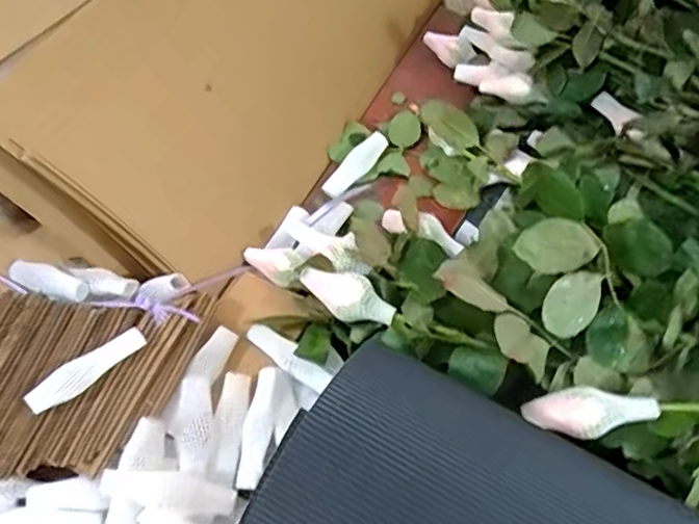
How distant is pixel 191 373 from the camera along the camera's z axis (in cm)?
47.8

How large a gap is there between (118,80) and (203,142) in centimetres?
9.3

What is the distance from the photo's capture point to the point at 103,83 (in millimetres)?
536

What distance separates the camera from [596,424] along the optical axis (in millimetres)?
408

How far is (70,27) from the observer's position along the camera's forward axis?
546mm

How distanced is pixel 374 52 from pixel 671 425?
19.89 inches

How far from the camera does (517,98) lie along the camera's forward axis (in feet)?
2.151

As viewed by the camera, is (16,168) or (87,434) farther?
(16,168)

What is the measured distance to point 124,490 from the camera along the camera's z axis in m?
0.417

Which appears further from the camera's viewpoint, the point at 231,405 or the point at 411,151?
the point at 411,151

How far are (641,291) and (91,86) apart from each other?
1.619 ft

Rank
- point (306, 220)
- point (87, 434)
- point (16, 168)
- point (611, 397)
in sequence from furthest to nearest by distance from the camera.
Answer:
point (306, 220) → point (16, 168) → point (87, 434) → point (611, 397)

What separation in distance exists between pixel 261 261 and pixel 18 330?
0.203 meters

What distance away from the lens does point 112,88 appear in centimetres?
53.9

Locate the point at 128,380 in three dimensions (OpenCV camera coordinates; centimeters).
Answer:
(-17.3, 9.3, 47.5)

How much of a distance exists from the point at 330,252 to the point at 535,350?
190 millimetres

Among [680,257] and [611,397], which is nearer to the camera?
[611,397]

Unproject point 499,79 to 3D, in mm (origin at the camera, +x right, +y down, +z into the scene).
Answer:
(164, -199, 659)

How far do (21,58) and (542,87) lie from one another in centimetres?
50.3

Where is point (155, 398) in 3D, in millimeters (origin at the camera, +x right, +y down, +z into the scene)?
(-151, 107, 472)

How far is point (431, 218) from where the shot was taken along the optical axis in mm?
541

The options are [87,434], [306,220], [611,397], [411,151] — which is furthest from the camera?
[411,151]

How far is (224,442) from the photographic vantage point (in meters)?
0.468
